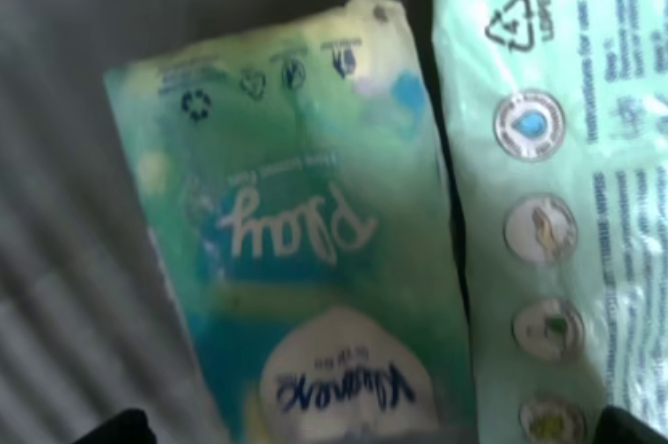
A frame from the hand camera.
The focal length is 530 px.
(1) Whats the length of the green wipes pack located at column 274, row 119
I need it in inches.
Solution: Looks like 2.9 in.
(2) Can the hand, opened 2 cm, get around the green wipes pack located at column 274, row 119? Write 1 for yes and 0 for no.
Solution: 0
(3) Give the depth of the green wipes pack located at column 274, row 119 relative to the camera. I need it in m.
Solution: Around 0.087 m.
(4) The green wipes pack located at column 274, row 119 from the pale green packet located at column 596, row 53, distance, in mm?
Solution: Roughly 54 mm.
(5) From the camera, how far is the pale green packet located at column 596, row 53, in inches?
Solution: 3.4 in, roughly.
